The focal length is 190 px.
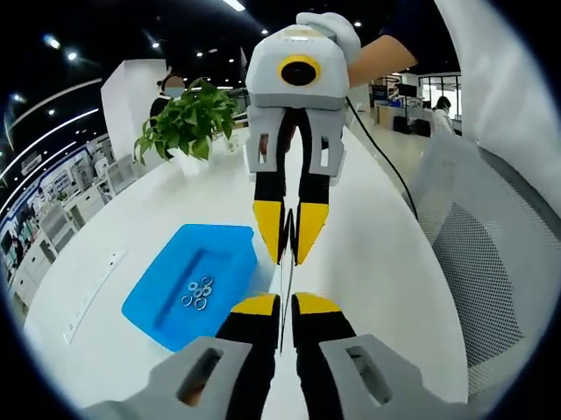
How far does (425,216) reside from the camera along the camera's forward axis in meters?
0.273

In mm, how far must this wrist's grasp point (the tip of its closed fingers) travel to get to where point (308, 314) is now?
39

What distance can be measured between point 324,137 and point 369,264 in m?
0.166

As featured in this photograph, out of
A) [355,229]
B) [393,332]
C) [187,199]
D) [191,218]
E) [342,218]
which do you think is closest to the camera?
[393,332]

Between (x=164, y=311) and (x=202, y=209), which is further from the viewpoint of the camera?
(x=202, y=209)

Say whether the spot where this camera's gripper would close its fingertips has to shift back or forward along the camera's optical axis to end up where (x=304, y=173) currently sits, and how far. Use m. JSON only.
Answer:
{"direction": "forward", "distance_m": 0.020}

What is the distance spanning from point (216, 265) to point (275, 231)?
157 millimetres

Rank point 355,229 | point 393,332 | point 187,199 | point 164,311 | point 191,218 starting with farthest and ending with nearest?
point 187,199 > point 191,218 > point 355,229 > point 164,311 > point 393,332

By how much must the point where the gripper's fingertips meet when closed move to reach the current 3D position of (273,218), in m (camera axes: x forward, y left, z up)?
(0.015, 0.011, 0.053)

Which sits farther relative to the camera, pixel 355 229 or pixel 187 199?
pixel 187 199

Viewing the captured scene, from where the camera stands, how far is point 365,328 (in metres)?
0.144

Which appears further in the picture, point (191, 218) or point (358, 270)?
point (191, 218)

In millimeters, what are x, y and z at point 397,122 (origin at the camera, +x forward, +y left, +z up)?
(4157, -3274, 2555)

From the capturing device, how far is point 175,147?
0.473 metres

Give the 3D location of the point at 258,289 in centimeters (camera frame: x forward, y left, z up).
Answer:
(20.8, 3.1, -9.5)

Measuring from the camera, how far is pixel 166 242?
0.306m

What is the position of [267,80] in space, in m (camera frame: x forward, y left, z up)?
(0.105, 0.011, 0.090)

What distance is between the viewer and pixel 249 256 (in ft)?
0.725

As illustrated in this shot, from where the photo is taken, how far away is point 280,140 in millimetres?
141

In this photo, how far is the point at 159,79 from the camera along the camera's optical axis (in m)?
2.206

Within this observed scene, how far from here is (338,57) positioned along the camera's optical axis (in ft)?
0.283

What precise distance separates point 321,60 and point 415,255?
251 mm

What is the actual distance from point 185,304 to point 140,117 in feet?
11.042

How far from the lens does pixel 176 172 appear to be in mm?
722

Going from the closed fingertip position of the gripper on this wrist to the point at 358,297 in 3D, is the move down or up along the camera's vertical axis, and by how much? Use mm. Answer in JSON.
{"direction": "down", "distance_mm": 38}

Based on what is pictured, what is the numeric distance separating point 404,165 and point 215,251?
3.190 meters

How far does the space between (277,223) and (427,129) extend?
5.922 meters
